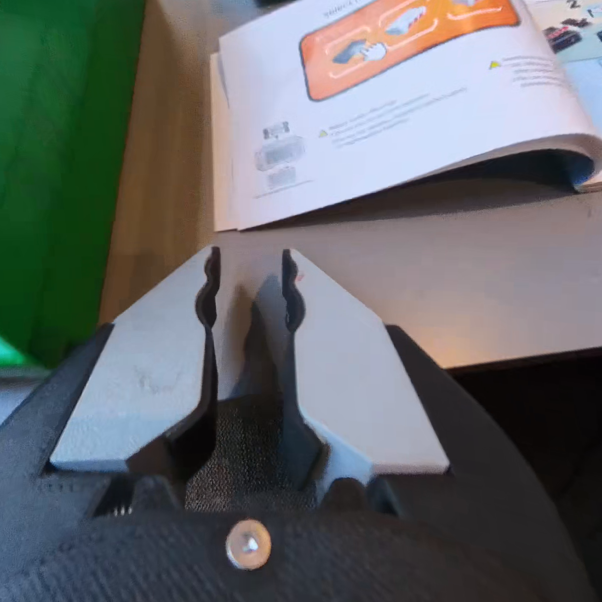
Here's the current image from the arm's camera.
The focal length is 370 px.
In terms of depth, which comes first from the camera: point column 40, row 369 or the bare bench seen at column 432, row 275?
Point column 40, row 369.

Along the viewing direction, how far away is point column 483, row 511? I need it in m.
0.063 m.

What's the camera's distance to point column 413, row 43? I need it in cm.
17.6 cm.

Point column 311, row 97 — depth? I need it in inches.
7.5 in.

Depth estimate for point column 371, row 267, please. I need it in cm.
17.4 cm.

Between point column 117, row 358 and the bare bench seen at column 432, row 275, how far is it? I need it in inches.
5.5 in.

